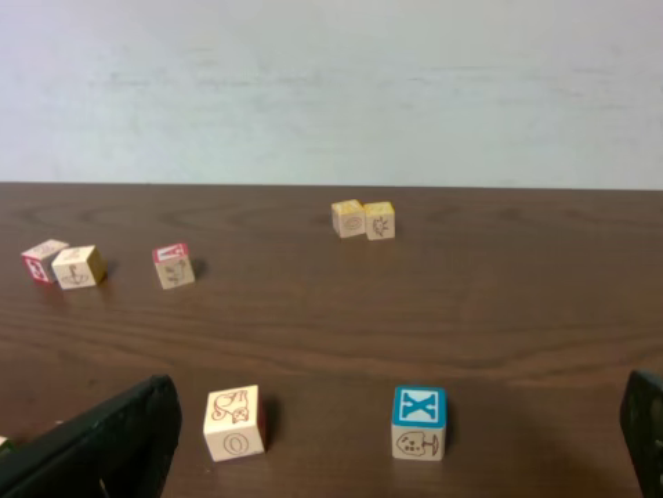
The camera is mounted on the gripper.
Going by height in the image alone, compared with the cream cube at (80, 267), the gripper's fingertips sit lower.
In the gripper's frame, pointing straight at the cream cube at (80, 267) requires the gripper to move down.
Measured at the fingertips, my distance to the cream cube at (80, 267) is 43 centimetres.
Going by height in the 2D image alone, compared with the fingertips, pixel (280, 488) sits lower.
